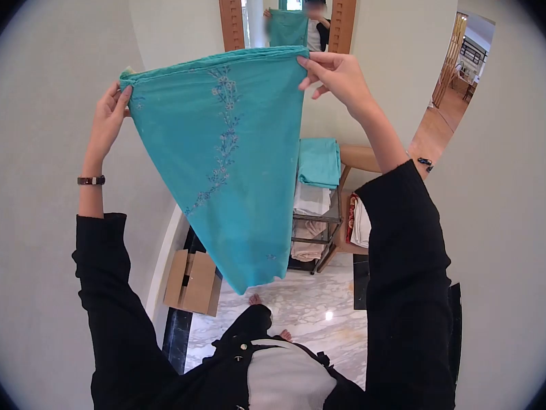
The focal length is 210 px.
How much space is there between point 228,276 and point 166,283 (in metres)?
0.562

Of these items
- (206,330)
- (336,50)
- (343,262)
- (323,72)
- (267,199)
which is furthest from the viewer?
(343,262)

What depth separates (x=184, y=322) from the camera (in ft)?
4.265

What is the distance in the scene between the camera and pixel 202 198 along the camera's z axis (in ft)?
1.628

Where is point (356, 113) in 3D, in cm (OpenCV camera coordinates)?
(11.0, -12.0, 24.1)

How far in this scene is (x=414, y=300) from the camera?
9.20 inches

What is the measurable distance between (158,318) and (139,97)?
145.1 cm

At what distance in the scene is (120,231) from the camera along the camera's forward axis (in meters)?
0.310

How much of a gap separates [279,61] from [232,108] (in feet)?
0.354

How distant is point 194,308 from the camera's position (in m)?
1.104

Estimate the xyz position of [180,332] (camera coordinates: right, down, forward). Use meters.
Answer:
(-0.693, 0.949, 1.249)

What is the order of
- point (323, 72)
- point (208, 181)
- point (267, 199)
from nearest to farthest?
point (323, 72) → point (208, 181) → point (267, 199)

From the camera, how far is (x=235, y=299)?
1409 millimetres

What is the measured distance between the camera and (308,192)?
1.074 m

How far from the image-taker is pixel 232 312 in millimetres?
1364

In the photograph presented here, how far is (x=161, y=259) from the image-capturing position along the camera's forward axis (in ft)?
4.089

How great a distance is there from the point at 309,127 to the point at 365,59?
118.6 centimetres

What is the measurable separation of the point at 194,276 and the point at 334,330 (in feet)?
3.435

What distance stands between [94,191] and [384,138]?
16.35 inches

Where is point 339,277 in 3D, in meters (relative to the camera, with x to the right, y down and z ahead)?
(0.506, 0.547, 1.470)

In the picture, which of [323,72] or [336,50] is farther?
[336,50]

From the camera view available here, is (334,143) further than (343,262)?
No
